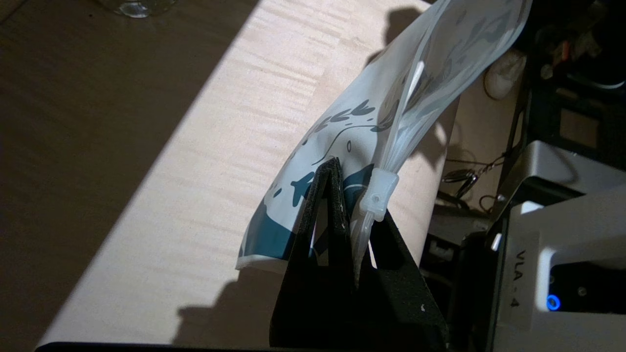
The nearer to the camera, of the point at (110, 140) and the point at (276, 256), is the point at (276, 256).
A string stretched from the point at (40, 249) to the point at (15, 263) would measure 1.3cm.
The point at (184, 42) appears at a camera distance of 25.0cm.
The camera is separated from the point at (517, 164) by 40.1cm.
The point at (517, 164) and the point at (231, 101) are 36.1cm apart.
